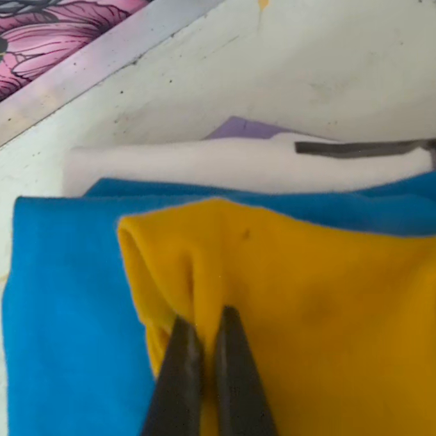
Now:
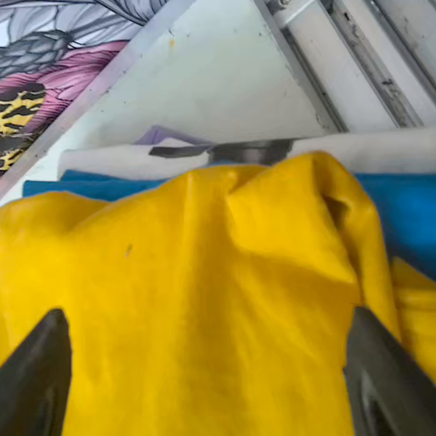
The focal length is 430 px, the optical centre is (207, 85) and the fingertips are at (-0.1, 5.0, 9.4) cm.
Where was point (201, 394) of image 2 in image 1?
out of view
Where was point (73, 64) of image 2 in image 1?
[65, 18]
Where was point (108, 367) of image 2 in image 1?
out of view
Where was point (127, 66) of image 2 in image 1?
[150, 34]
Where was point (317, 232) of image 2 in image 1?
out of view
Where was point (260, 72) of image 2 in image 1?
[424, 49]
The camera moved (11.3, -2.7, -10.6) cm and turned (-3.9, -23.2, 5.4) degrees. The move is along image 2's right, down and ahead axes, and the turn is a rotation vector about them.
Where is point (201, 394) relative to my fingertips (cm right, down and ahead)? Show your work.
Match in image 1: out of view, so can't triangulate
Estimated depth ≈ 13.1 cm
Right of the camera ≈ -0.2 cm
Down from the camera ≈ 8.8 cm
Offset = (right, down, depth) − fingertips = (-0.2, 8.8, 13.1) − (-0.1, 5.0, 9.4) = (-0.1, 3.8, 3.7) cm
Is that point where the fingertips would close? no
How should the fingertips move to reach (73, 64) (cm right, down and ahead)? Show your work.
Match in image 1: (65, 18)
Lens distortion: small
Corrected for the turn = (65, 18) rotated by (3.9, 23.2, -5.4) degrees = (237, -3)
Shift in x = 237 − 73 = 164 px
Pixels from centre = 237 − 207 = 30 px
Depth = (focal length × move right − pixels from centre × move ahead) ÷ shift = (430 × 11.3 − 30 × (-10.6)) ÷ 164 = (4859 − (-318)) ÷ 164 = 5177 ÷ 164 = 31.6 cm
Right of the camera ≈ -9.8 cm
Down from the camera ≈ -1.4 cm
Offset = (right, down, depth) − fingertips = (-9.8, -1.4, 31.6) − (-0.1, 5.0, 9.4) = (-9.7, -6.4, 22.2) cm
Is that point where the fingertips would close? no
